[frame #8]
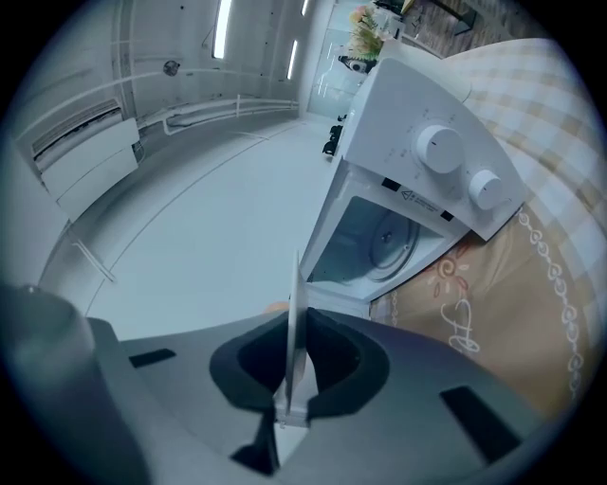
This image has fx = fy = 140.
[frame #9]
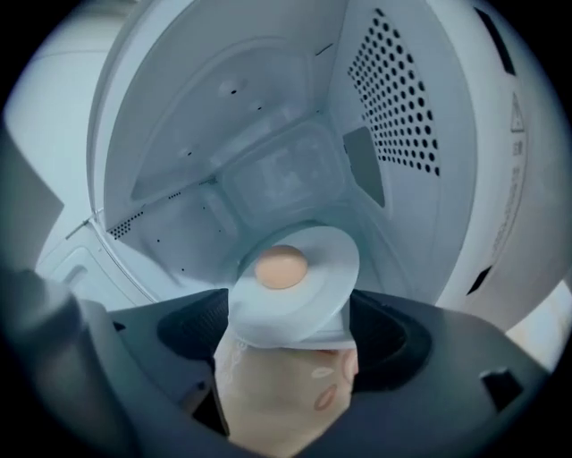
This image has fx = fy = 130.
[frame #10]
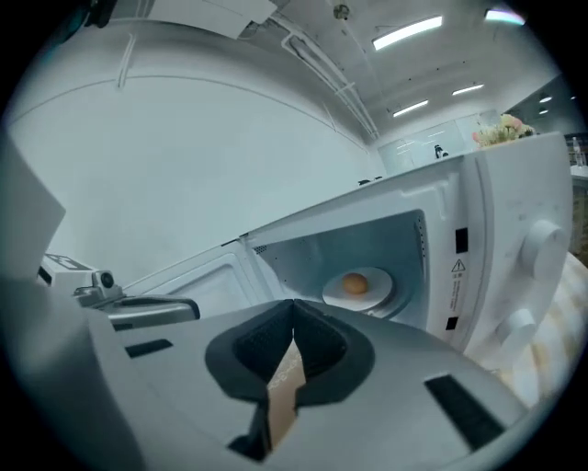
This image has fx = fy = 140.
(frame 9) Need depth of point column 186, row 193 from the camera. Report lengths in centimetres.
Roughly 23.2 centimeters from the viewpoint.
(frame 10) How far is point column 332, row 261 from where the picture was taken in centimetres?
It's about 45.0 centimeters away.
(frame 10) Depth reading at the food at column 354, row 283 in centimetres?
Roughly 26.2 centimeters.
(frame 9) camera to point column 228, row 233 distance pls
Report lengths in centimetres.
Roughly 31.0 centimeters from the viewpoint.
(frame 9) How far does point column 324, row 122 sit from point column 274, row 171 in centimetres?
That's roughly 13.7 centimeters.
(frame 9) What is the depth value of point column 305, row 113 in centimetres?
Roughly 17.8 centimeters.
